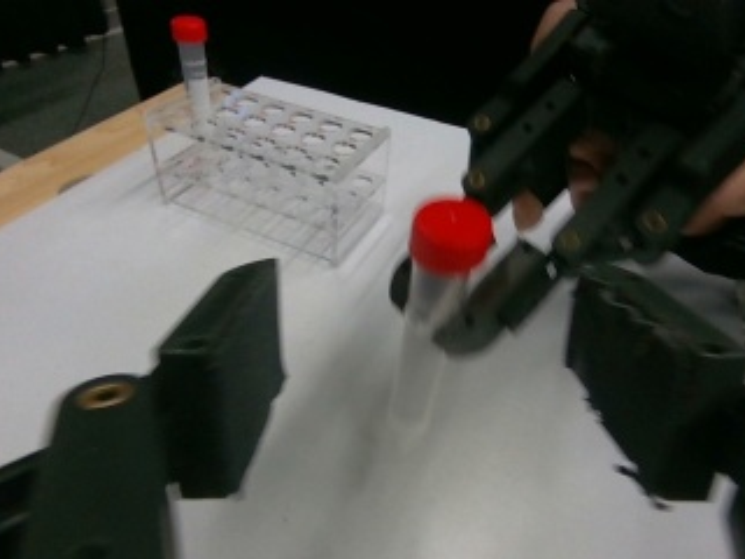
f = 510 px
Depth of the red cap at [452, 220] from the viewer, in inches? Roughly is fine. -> 5 in, roughly.
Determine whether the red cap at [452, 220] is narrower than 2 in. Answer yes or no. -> yes
